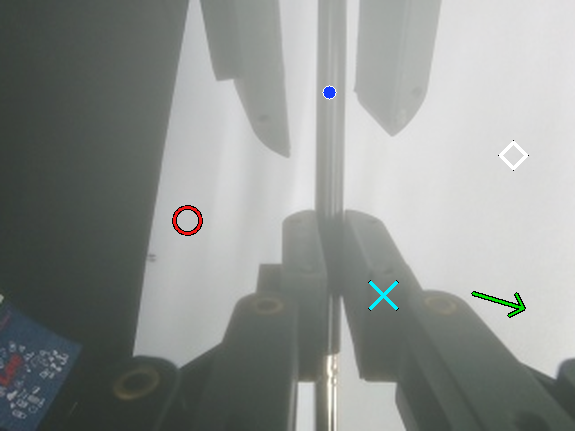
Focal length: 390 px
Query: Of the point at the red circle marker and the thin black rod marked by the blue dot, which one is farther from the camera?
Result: Probably the point at the red circle marker.
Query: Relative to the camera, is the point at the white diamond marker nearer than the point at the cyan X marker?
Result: No
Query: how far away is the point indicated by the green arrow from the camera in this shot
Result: Around 163mm.
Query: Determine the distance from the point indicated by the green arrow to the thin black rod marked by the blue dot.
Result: ~136mm
